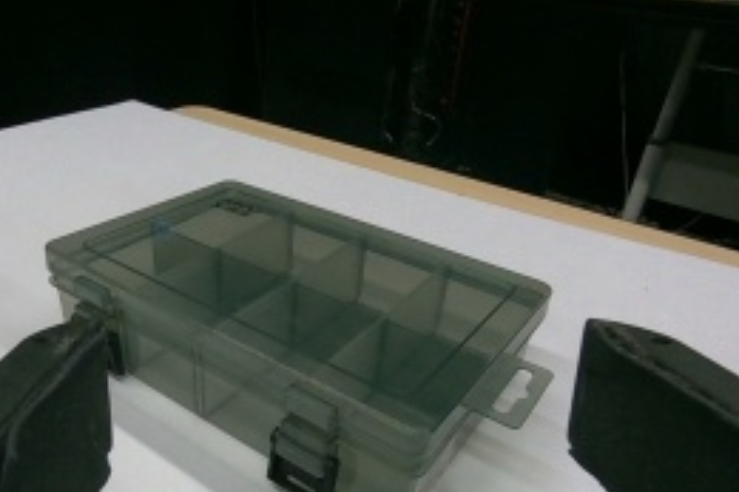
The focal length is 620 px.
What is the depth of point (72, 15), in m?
1.29
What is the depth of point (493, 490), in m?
0.24
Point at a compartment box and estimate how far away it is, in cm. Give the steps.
Pixel: (322, 331)
Endpoints: (51, 271), (518, 424)
Size in pixels = sqrt((518 - 51)**2 + (424 - 271)**2) = 491 px
Real size ~ 21.1 cm
Distance = focal length * real size / size in pixels = 620 * 21.1 / 491 = 26.6 cm
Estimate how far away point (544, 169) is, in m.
1.79
